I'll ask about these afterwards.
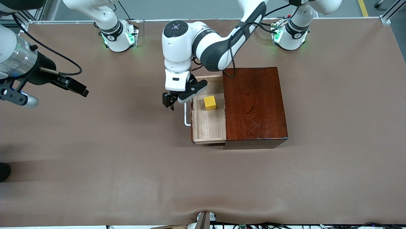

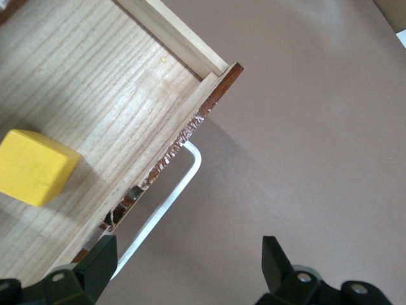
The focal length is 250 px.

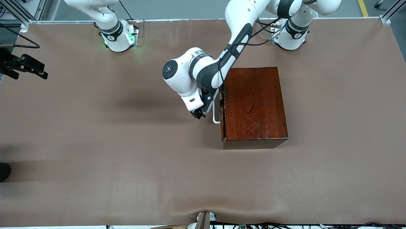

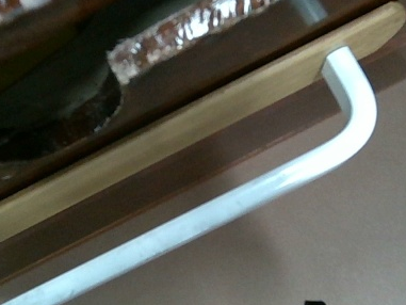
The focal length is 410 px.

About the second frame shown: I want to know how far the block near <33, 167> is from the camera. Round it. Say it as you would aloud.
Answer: Eight inches.
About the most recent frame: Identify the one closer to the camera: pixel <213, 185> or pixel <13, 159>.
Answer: Pixel <13, 159>.
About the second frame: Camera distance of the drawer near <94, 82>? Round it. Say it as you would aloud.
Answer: Ten inches.
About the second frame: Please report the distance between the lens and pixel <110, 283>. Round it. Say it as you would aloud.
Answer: Fifteen inches.
